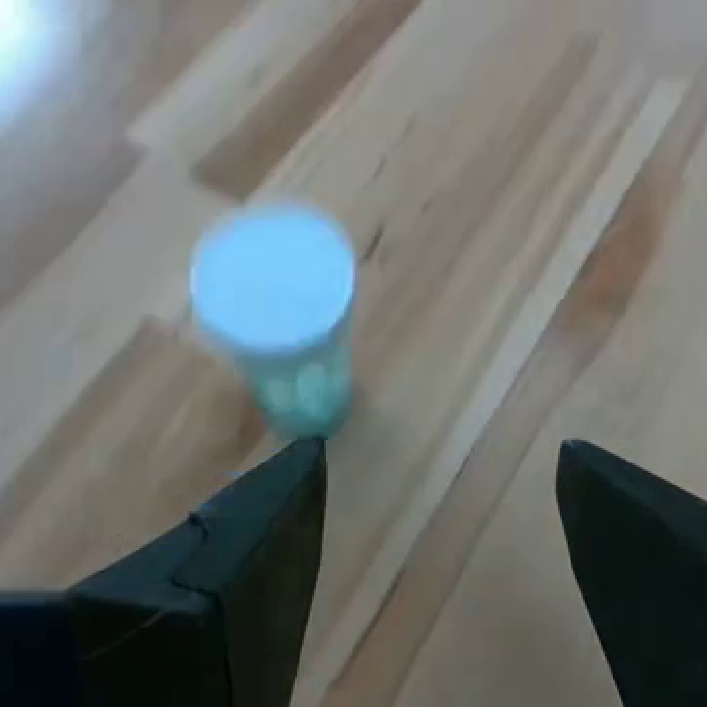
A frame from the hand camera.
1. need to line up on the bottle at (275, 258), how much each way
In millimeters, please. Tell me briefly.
Correction is 29 millimeters to the left and 36 millimeters up.
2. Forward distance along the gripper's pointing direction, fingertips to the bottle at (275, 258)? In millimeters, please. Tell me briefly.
5 millimeters.
